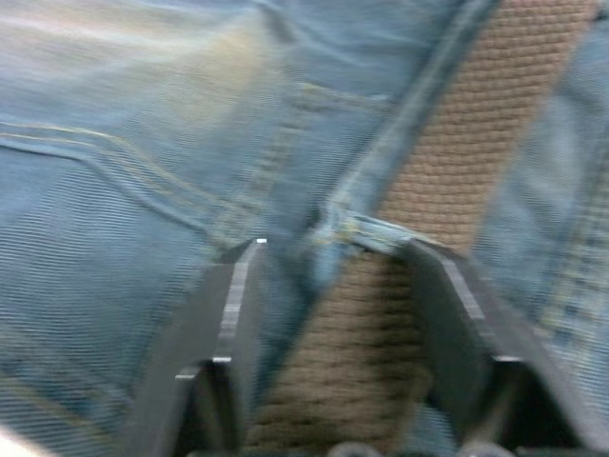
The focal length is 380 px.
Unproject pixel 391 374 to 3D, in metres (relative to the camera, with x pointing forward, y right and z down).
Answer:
(0.085, 0.020, 0.033)

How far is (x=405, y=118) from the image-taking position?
13.9 cm

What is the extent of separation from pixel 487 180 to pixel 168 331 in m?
0.10

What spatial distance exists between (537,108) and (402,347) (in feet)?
0.33

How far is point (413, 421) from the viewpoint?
3.16 inches

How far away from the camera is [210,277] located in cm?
7.6

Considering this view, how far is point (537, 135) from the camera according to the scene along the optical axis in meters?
0.13

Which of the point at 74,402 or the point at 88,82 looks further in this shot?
the point at 88,82

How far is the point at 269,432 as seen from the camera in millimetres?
80

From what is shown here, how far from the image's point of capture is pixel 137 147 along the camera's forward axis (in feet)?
0.46

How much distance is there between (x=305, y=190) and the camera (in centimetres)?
12.8

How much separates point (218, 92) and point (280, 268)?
9.1 cm

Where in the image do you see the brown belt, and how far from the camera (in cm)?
(380,313), 9.2 cm

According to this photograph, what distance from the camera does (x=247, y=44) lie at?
17.2cm

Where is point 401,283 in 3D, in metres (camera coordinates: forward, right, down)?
(0.095, 0.024, 0.014)

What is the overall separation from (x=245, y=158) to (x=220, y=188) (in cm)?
1.6

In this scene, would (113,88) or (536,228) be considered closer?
(536,228)
